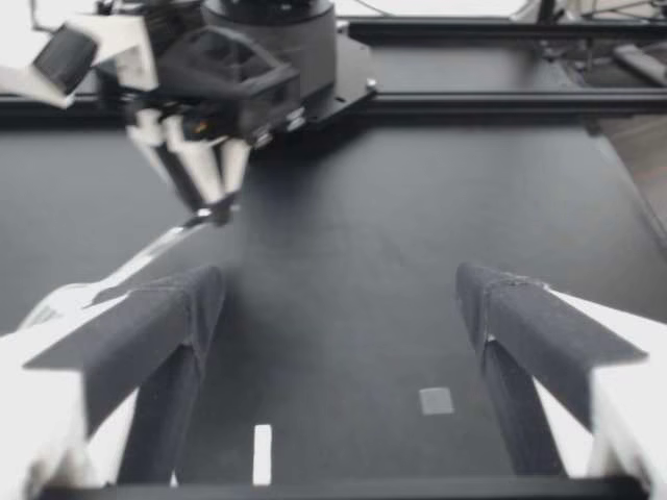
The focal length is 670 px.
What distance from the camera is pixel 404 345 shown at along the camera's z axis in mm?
435

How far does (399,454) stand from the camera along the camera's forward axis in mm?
379

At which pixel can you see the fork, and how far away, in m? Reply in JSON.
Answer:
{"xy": [156, 247], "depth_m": 0.476}

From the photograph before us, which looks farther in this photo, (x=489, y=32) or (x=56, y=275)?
(x=489, y=32)

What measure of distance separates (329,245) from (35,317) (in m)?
0.207

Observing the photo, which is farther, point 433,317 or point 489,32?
point 489,32

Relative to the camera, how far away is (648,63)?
2.003 m

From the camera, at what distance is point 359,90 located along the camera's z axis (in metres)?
0.618

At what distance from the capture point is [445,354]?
0.431 meters

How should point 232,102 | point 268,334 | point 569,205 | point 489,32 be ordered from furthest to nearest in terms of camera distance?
point 489,32 > point 569,205 > point 268,334 > point 232,102

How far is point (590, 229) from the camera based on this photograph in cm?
52.8

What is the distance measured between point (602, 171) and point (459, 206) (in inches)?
5.69

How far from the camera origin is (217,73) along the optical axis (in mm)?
365

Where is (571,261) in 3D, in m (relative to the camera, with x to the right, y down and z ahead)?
(0.163, 0.012, 0.499)

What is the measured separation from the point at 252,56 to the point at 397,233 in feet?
0.616

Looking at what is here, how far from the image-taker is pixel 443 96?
635 millimetres

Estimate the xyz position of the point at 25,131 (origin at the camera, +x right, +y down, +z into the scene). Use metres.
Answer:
(-0.293, -0.103, 0.592)

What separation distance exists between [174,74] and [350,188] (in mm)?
219
